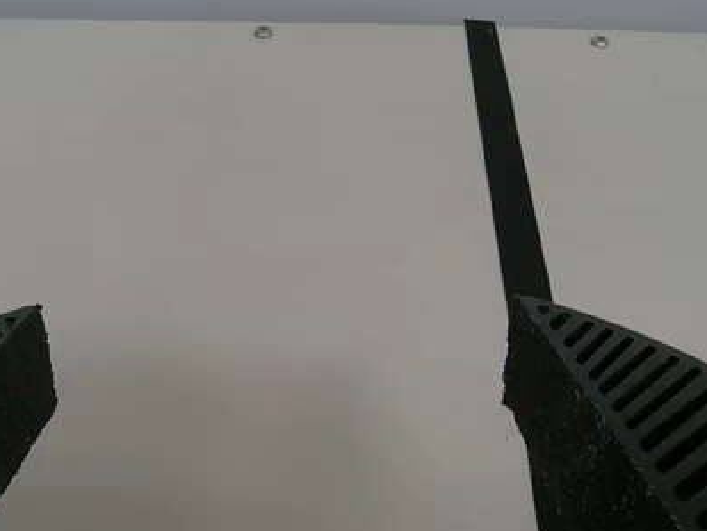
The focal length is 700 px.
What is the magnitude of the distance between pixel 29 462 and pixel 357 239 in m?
0.20

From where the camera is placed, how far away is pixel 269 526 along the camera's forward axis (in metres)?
0.28

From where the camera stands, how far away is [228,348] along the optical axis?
1.121 ft

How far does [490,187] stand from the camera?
429 mm

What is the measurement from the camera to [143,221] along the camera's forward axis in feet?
1.32

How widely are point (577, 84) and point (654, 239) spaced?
15.2 cm

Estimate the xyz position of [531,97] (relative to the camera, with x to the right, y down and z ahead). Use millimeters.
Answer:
(121, -114, 494)

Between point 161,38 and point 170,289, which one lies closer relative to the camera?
point 170,289

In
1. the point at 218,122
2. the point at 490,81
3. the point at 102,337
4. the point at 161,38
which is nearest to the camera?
the point at 102,337

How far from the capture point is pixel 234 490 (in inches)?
11.41

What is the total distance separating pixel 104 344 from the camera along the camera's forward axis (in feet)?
1.12

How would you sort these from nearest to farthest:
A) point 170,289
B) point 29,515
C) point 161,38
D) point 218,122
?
point 29,515 → point 170,289 → point 218,122 → point 161,38

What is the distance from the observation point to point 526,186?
43.1cm

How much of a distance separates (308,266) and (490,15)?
13.05 inches

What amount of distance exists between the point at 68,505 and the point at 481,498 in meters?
0.17

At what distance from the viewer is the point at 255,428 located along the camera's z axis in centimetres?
31.1

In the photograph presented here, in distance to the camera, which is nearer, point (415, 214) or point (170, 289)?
point (170, 289)

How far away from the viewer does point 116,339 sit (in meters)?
0.34

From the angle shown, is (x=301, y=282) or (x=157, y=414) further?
(x=301, y=282)

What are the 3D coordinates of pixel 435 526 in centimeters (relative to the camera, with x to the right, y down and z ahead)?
(3.4, 10.8, 28.2)

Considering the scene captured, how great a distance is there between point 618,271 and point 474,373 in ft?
0.36

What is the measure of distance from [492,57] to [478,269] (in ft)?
0.70

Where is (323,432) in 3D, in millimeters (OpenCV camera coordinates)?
(-14, 75, 312)
